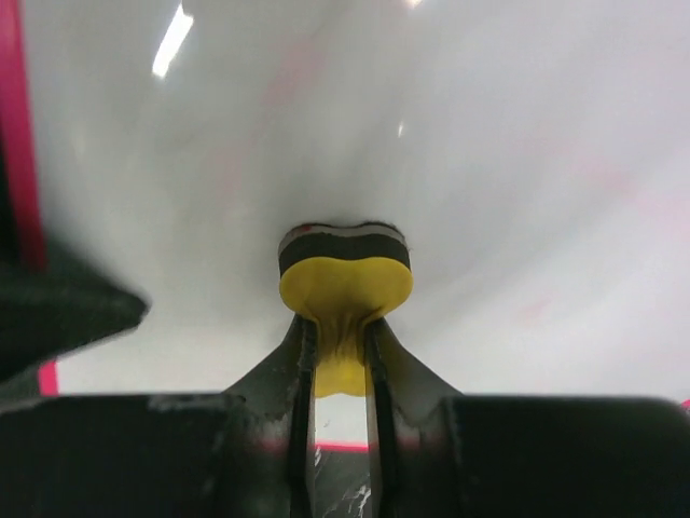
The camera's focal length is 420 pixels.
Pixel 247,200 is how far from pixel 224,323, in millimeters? Roughly 53 millimeters
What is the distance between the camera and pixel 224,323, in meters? Roughly 0.150 meters
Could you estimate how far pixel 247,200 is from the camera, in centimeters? Roughly 11.7 centimeters
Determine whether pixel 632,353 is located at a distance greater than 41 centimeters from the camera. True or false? False
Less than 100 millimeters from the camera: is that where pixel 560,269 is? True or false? False
